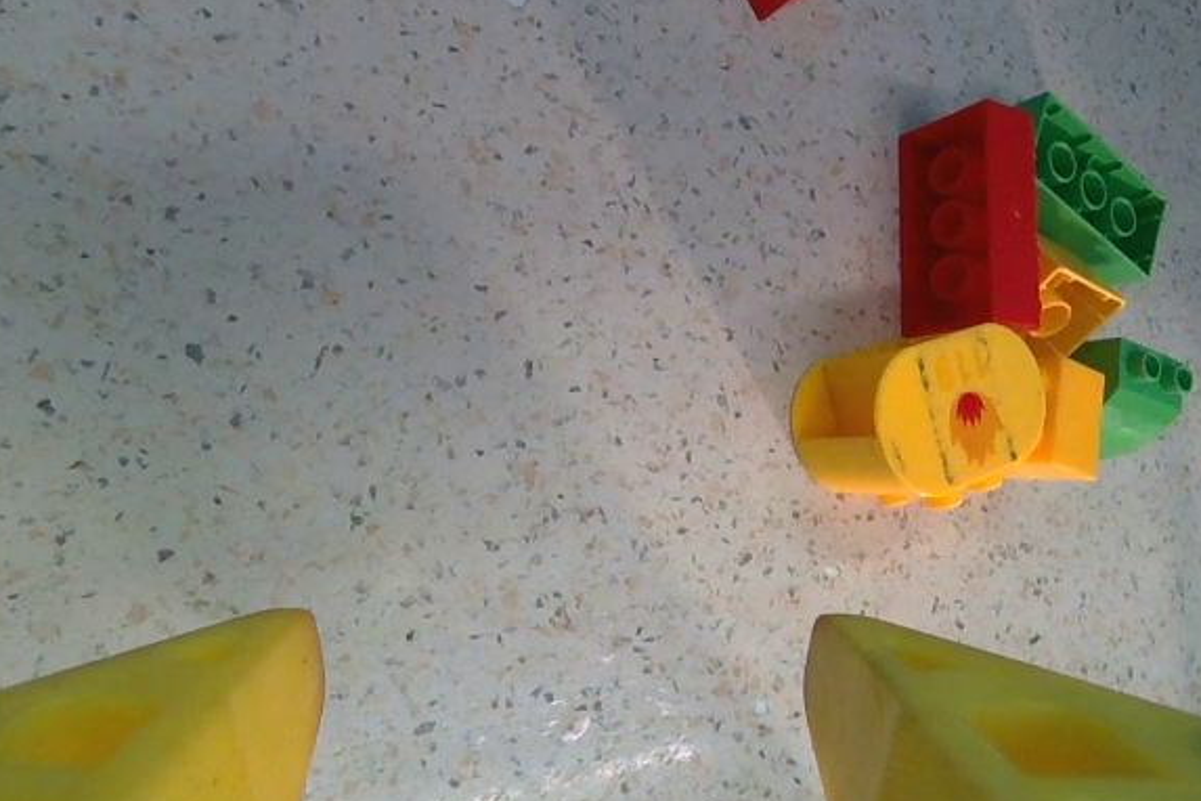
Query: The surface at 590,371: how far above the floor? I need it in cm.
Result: ~0.0cm
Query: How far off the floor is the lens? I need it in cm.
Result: ~17.8cm
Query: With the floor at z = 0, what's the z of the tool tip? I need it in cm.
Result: ~9.0cm
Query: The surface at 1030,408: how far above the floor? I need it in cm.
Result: ~3.2cm
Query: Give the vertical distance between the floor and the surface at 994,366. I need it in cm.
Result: ~3.2cm
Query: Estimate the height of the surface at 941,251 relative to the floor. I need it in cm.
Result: ~1.5cm
